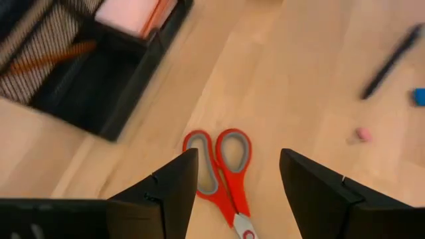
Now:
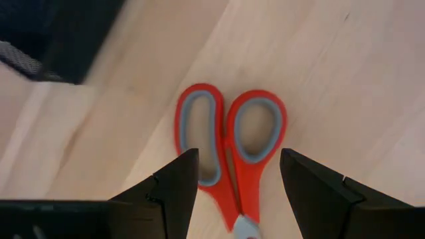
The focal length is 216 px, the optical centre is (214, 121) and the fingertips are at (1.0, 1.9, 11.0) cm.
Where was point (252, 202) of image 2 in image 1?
[242, 201]
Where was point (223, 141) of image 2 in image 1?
[215, 163]
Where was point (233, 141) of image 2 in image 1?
[222, 161]
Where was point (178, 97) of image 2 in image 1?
[183, 139]
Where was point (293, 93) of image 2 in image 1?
[251, 129]
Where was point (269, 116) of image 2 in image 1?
[240, 145]
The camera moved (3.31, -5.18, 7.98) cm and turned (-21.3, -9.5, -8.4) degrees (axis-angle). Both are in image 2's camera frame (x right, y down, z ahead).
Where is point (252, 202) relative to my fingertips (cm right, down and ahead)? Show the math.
In image 1: (242, 201)
Lens distortion: small
Corrected for the turn = (242, 201) rotated by (21.3, 9.5, 8.4) degrees = (271, 124)
Shift in y = 124 - 202 = -78 px
Pixels from centre = 124 - 121 = 3 px
Depth = (focal length · move down - pixels from centre · move ahead) / shift = (216 · (-5.18) - 3 · 7.98) / (-78) = (-1118.88 - 23.94) / (-78) = -1142.82 / (-78) = 14.7 cm
Right of the camera = (x - centre x) · depth / focal length = (252 - 214) · 14.7 / 216 = 2.6 cm
Down from the camera = (y - centre y) · depth / focal length = (202 - 121) · 14.7 / 216 = 5.5 cm
Offset = (right, down, depth) - fingertips = (2.6, 5.5, 14.7) - (1.0, 1.9, 11.0) = (1.6, 3.6, 3.7) cm
Between the fingers? no
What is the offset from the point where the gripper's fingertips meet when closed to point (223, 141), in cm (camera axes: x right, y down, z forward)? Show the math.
In image 1: (215, 163)
Lens distortion: small
Corrected for the turn = (215, 163) rotated by (21.3, 9.5, 8.4) degrees = (251, 84)
Shift in y = 84 - 141 = -57 px
Pixels from centre = 84 - 121 = -37 px
Depth = (focal length · move down - pixels from centre · move ahead) / shift = (216 · (-5.18) - (-37) · 7.98) / (-57) = (-1118.88 - (-295.26)) / (-57) = -823.62 / (-57) = 14.4 cm
Right of the camera = (x - centre x) · depth / focal length = (223 - 214) · 14.4 / 216 = 0.6 cm
Down from the camera = (y - centre y) · depth / focal length = (141 - 121) · 14.4 / 216 = 1.3 cm
Offset = (right, down, depth) - fingertips = (0.6, 1.3, 14.4) - (1.0, 1.9, 11.0) = (-0.4, -0.6, 3.4) cm
Between the fingers? no
